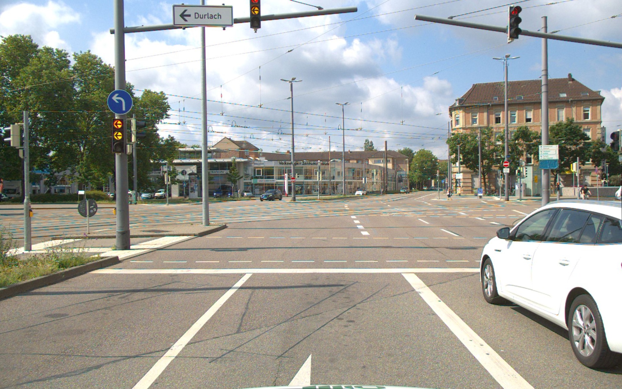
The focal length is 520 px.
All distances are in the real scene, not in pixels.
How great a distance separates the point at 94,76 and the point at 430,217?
6220 centimetres

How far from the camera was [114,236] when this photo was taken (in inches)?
663

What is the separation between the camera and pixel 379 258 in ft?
40.0

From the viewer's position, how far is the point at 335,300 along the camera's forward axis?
747 centimetres

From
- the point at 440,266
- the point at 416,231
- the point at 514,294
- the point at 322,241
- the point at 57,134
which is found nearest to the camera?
the point at 514,294

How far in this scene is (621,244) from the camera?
15.0 ft

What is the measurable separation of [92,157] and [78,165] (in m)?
2.14

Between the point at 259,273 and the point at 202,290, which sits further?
the point at 259,273

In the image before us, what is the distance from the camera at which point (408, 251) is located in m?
13.5

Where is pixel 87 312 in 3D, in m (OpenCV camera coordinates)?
(-2.82, 1.43, 6.46)

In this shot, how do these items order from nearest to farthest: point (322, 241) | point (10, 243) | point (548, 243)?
point (548, 243) → point (10, 243) → point (322, 241)

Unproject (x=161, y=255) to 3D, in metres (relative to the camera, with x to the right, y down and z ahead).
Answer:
(-3.64, 1.44, 12.34)

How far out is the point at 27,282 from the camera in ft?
26.0

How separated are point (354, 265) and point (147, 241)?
24.5ft

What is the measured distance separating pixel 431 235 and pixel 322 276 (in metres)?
10.0

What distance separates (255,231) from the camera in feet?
65.4

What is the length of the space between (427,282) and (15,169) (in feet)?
233

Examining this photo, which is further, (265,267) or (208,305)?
(265,267)

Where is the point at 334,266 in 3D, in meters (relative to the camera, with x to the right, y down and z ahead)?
(0.38, 1.47, 10.79)

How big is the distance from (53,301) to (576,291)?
6457 millimetres

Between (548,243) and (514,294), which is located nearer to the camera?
(548,243)

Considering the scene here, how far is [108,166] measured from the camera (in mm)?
71762

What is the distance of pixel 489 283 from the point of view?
7.54 metres
